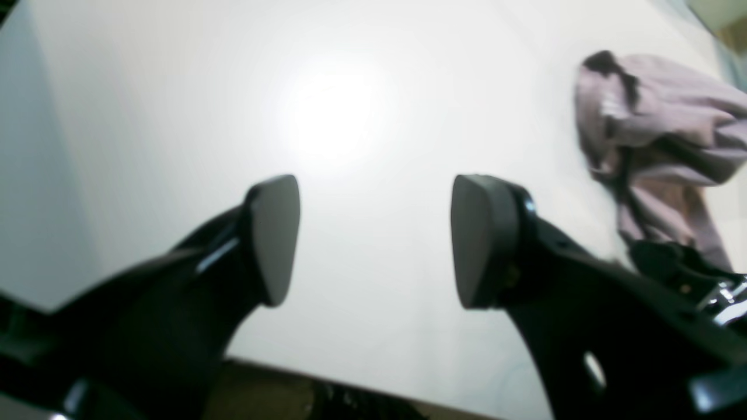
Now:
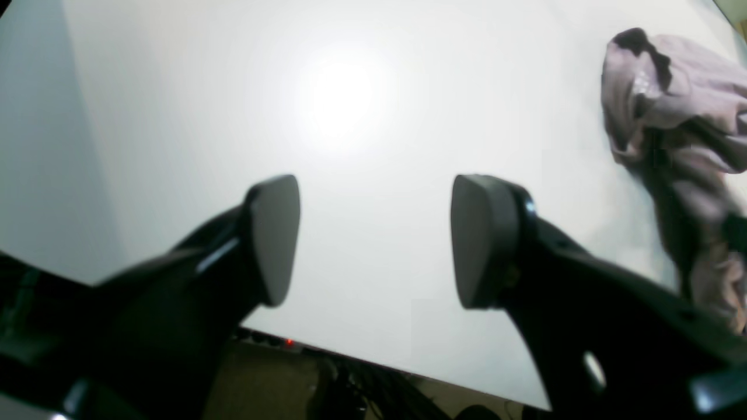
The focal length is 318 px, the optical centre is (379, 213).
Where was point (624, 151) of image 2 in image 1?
[599, 169]
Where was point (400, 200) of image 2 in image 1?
[381, 225]
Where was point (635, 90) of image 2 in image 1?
[604, 111]
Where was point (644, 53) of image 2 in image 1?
[613, 75]
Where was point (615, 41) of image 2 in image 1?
[584, 64]
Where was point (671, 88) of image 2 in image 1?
[639, 108]
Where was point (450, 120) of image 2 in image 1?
[429, 145]
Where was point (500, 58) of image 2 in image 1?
[475, 83]
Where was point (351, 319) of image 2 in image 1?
[336, 343]
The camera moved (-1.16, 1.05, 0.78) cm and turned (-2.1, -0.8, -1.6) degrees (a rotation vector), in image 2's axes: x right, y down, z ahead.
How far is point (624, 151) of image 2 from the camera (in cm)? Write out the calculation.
Match in image 1: (599, 169)
Lens distortion: small
With the camera's turn undone = (599, 169) rotated by (2.1, 0.8, 1.6) degrees = (608, 163)
Disparity in x = 608 - 624 = -16 px
Pixels from centre = 608 - 379 = 229 px
Depth = (focal length × move right - pixels from centre × move ahead) / disparity = (318 × (-1.16) - 229 × 0.78) / (-16) = (-368.88 - 178.62) / (-16) = -547.5 / (-16) = 34.2 cm
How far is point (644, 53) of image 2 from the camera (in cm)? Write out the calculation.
Match in image 1: (613, 75)
Lens distortion: small
With the camera's turn undone = (613, 75) rotated by (2.1, 0.8, 1.6) degrees = (628, 66)
Disparity in x = 628 - 644 = -16 px
Pixels from centre = 628 - 379 = 249 px
Depth = (focal length × move right - pixels from centre × move ahead) / disparity = (318 × (-1.16) - 249 × 0.78) / (-16) = (-368.88 - 194.22) / (-16) = -563.1 / (-16) = 35.2 cm
